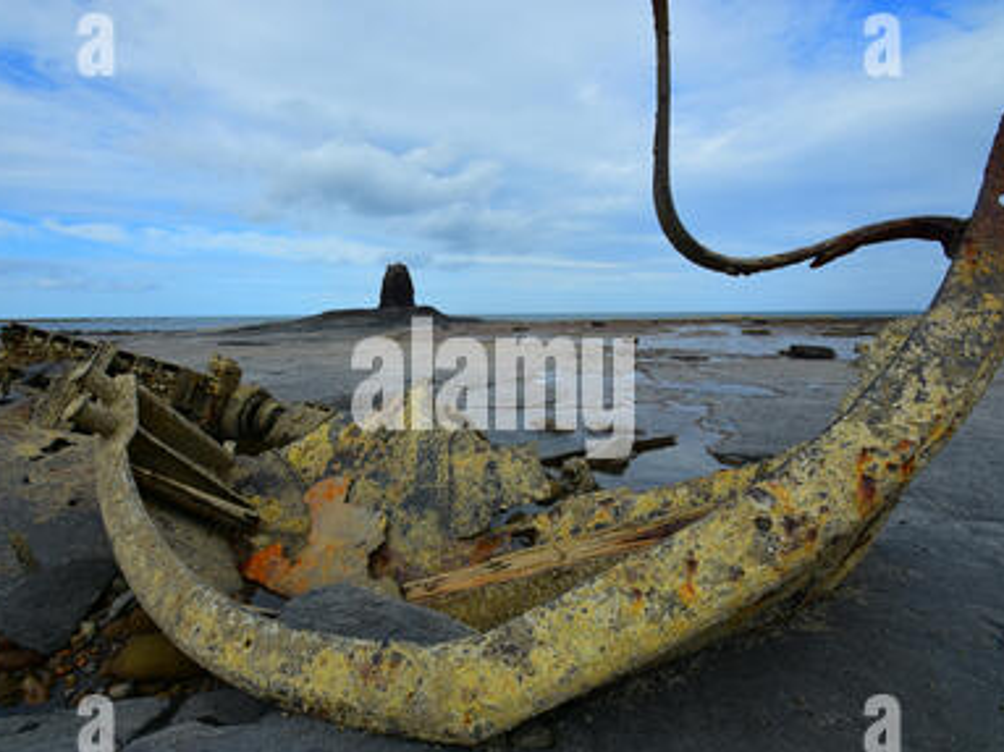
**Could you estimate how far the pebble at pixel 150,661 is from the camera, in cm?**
195 centimetres

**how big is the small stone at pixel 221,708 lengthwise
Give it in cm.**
24 centimetres

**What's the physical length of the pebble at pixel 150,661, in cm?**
26 centimetres

